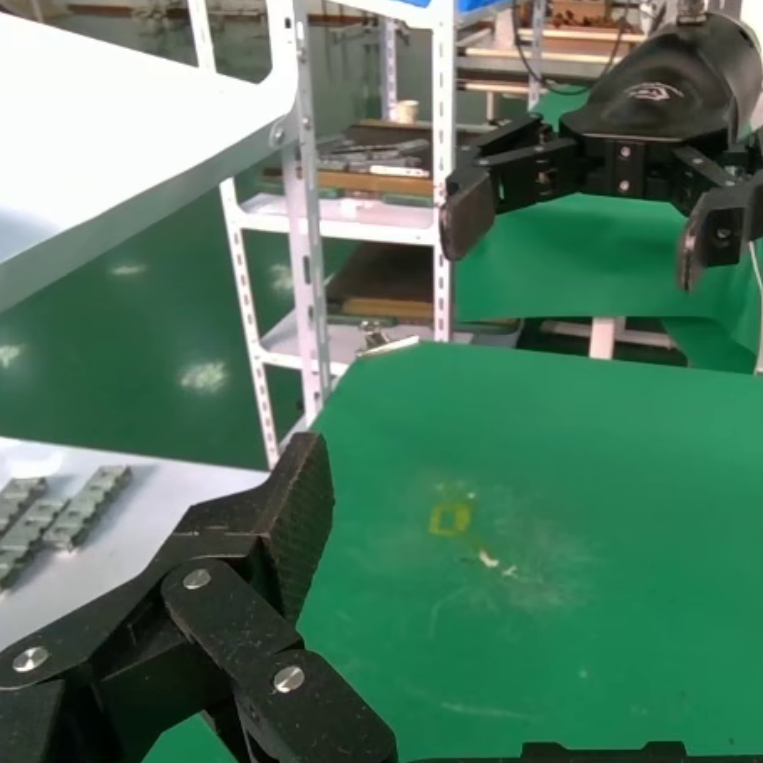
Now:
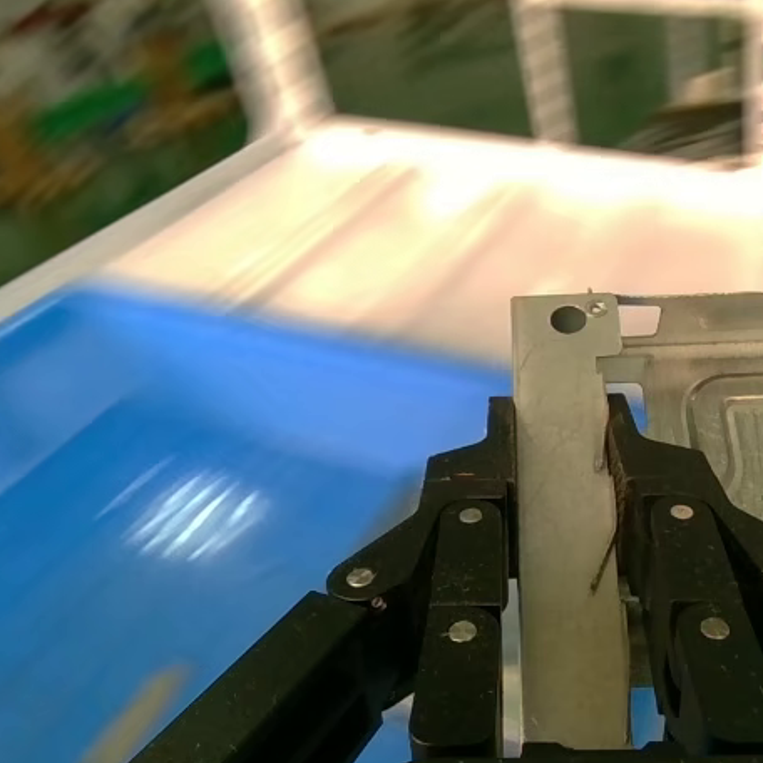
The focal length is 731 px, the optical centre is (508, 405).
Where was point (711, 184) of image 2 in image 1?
[203, 91]
